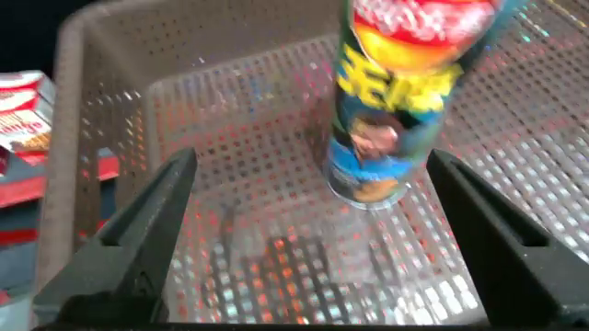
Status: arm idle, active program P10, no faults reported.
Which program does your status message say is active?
P10
How far is pixel 302,307 from me, looking through this camera?
217mm.
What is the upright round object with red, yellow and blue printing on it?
It is a can with a colourful label.
nearer the camera? pixel 570,36 or the can seen at 396,101
The can seen at 396,101.
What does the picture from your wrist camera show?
A colourful cylindrical can stands in a grey perforated basket, with the dark gripper fingers open in front of it and a red and white package off to the left.
Guess how far pixel 550,146 is from the lens.
271mm.
What's the distance to pixel 352,268 from the camera position?
229mm.
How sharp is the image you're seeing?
Somewhat blurry
